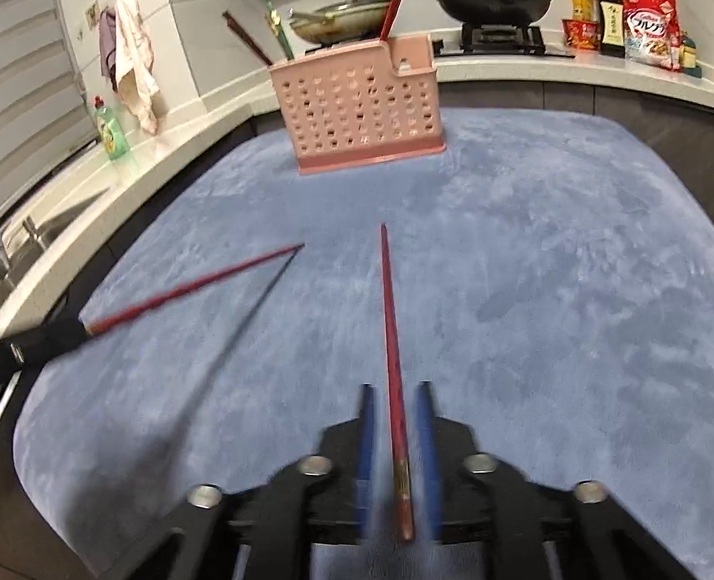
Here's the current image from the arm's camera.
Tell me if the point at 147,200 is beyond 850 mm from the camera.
No.
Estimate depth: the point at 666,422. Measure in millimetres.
127
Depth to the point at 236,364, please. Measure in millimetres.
230
